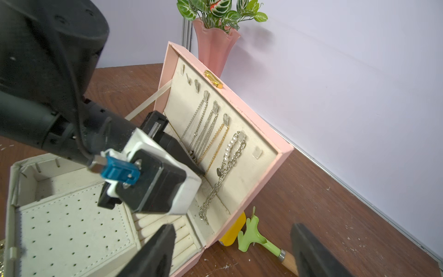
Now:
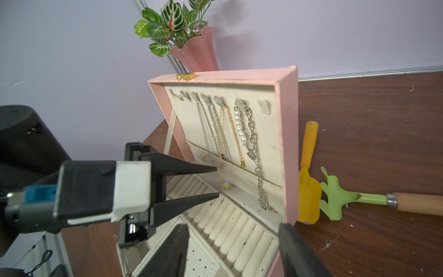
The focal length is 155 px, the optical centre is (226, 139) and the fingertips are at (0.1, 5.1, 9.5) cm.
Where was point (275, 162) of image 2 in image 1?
[235, 191]
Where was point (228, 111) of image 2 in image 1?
[226, 130]
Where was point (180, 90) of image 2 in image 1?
[195, 77]
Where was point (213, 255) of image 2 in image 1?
[133, 232]
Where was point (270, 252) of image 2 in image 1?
[187, 255]
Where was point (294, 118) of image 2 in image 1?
[271, 175]
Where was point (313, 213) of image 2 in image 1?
[229, 238]
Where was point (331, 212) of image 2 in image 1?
[241, 244]
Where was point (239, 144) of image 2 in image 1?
[215, 157]
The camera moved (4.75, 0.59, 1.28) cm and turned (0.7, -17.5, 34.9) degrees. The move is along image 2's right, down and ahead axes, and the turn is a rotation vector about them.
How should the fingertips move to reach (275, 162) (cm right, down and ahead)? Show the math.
In image 1: (235, 191)
Lens distortion: small
Corrected for the turn = (235, 191) rotated by (-0.7, 17.5, -34.9) degrees = (315, 167)
Disparity in x = 315 - 275 = 40 px
Pixels from centre = 315 - 226 = 89 px
Depth = (focal length × move right - pixels from centre × move ahead) / disparity = (155 × 4.75 - 89 × 1.28) / 40 = (736.25 - 113.92) / 40 = 622.33 / 40 = 15.6 cm
Right of the camera = (x - centre x) × depth / focal length = (275 - 226) × 15.6 / 155 = 4.9 cm
Down from the camera = (y - centre y) × depth / focal length = (162 - 139) × 15.6 / 155 = 2.3 cm
From the fingertips = (right, down, depth) - fingertips = (4.9, 2.3, 15.6) - (0.1, 5.1, 9.5) = (4.8, -2.8, 6.1) cm
Between the fingers? no
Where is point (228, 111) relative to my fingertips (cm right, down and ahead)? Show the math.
In image 1: (226, 130)
Lens distortion: small
Corrected for the turn = (226, 130) rotated by (-0.7, 17.5, -34.9) degrees = (267, 119)
Disparity in x = 267 - 228 = 39 px
Pixels from centre = 267 - 226 = 41 px
Depth = (focal length × move right - pixels from centre × move ahead) / disparity = (155 × 4.75 - 41 × 1.28) / 39 = (736.25 - 52.48) / 39 = 683.77 / 39 = 17.5 cm
Right of the camera ≈ 0.1 cm
Down from the camera ≈ -2.9 cm
From the fingertips = (right, down, depth) - fingertips = (0.1, -2.9, 17.5) - (0.1, 5.1, 9.5) = (0.0, -8.0, 8.0) cm
Between the fingers? no
